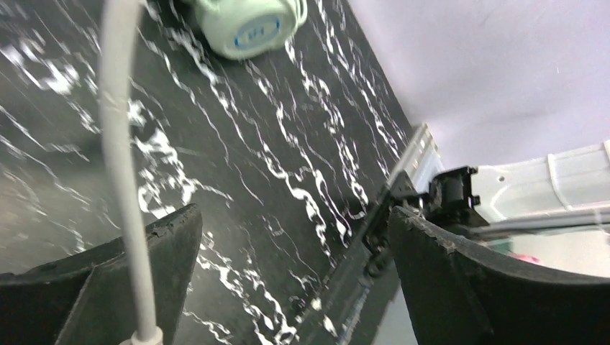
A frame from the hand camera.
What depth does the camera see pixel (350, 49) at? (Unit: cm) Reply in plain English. The depth is 56.2 centimetres.
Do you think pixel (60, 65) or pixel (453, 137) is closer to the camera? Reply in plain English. Pixel (60, 65), I think.
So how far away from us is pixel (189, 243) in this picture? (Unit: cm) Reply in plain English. I'd estimate 13.3 centimetres.
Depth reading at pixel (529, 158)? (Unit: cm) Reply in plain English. Depth: 64.1 centimetres.
